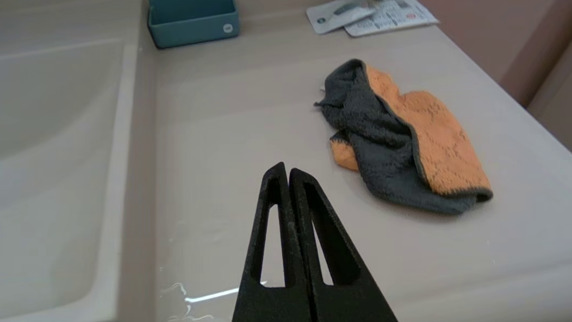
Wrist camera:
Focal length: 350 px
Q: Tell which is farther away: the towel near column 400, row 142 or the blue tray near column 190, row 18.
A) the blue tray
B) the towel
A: A
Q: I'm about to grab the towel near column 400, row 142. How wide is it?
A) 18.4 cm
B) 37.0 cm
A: A
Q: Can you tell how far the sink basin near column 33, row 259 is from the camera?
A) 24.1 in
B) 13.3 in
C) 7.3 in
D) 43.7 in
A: B
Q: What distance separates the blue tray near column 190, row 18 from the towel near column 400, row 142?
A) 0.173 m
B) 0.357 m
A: B
